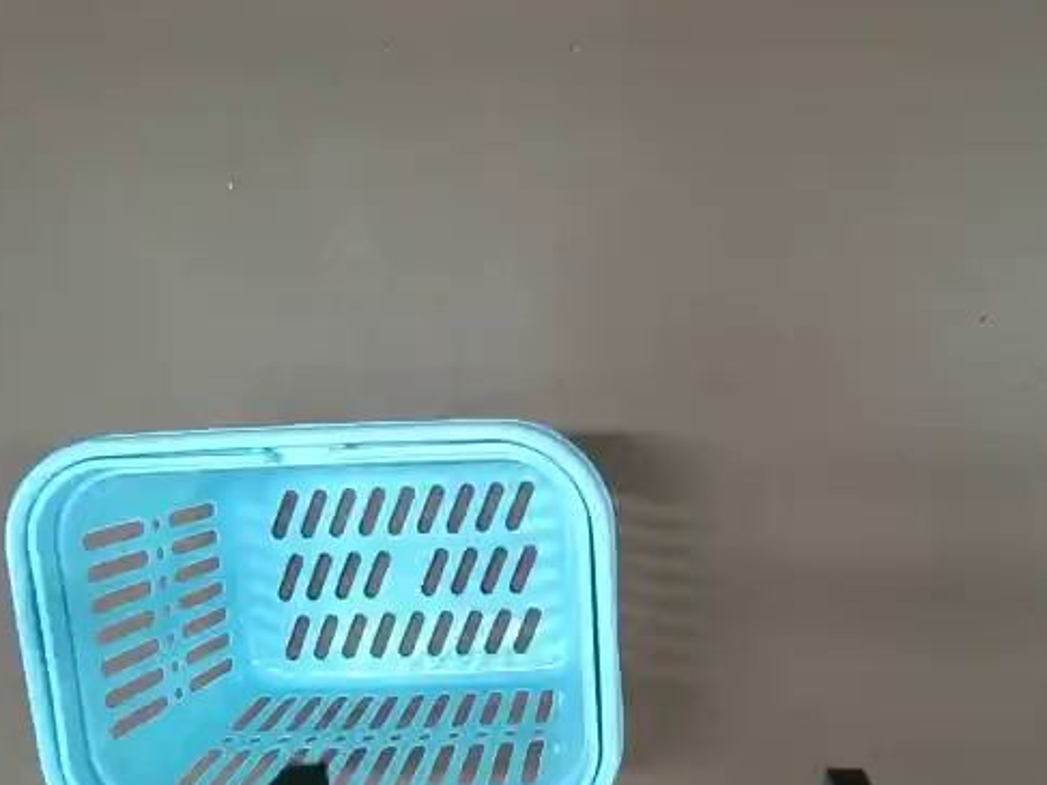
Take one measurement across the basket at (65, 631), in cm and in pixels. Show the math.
Real span ≈ 32.3 cm
Opposite edges: (20, 652), (617, 628)
Apparent span = √((617 - 20)² + (652 - 628)²) = 597 px
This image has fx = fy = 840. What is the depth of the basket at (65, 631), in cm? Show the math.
Distance = focal length · real span / apparent span = 840 · 32.3 / 597 = 45.4 cm
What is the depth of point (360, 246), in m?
0.586
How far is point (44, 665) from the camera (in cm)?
45.1
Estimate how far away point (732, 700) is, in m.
0.631
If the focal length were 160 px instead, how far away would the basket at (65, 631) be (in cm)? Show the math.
Distance = focal length · real span / apparent span = 160 · 32.3 / 597 = 8.7 cm
